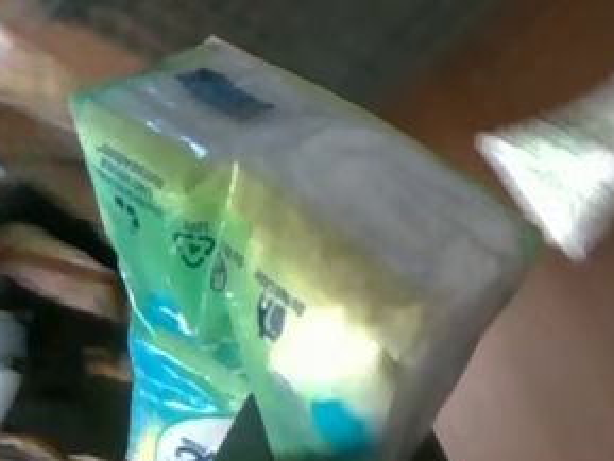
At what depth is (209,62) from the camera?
0.098 metres

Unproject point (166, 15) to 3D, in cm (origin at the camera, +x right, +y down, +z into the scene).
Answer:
(-10.3, -15.9, 50.0)

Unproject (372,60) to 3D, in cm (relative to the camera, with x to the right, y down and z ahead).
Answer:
(5.7, -14.6, 57.9)

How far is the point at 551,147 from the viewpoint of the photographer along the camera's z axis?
0.387 meters

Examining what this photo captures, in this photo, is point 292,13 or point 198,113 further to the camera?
point 292,13

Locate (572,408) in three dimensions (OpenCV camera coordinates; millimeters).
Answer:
(139, 92, 363)

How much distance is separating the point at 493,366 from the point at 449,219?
0.353m

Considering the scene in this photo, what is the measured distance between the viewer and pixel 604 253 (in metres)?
0.387

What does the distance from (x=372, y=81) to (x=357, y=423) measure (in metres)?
0.552

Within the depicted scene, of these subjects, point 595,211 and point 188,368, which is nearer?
point 188,368

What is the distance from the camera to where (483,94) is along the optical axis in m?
0.521

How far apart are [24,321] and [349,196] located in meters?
0.470

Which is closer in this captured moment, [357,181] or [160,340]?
[357,181]

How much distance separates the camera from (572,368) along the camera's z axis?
0.372 meters

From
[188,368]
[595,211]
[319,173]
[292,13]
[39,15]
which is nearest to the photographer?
[319,173]

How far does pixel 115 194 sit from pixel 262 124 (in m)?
0.021

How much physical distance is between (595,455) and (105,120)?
333 mm

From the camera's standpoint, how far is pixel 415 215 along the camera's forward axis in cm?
7.7

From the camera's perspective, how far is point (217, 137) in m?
0.081

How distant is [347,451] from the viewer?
0.070 m

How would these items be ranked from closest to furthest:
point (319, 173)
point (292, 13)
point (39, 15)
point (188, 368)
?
point (319, 173) → point (188, 368) → point (39, 15) → point (292, 13)

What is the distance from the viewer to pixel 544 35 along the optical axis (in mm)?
501
